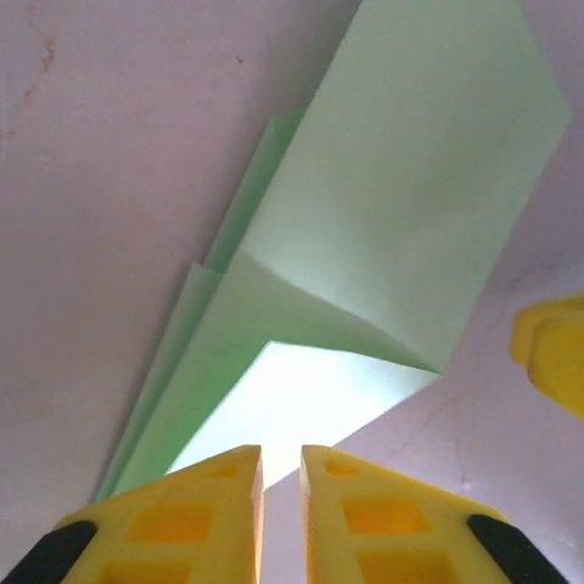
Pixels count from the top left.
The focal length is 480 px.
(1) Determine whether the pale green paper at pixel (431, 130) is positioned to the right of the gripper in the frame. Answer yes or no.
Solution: yes
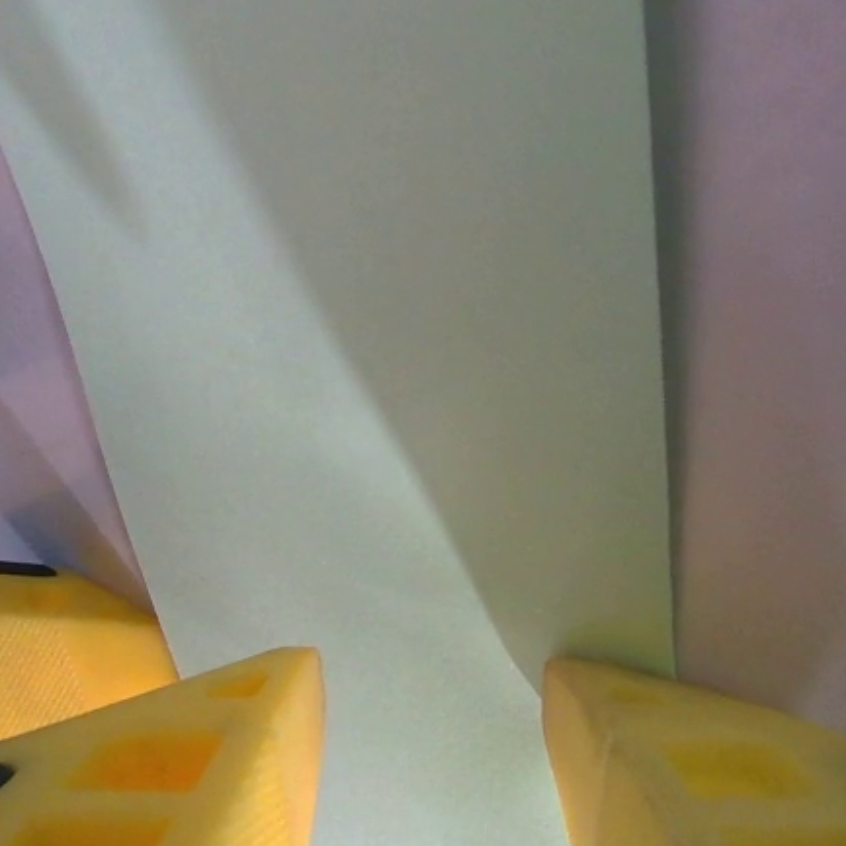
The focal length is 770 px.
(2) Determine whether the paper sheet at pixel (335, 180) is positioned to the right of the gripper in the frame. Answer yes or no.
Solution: no
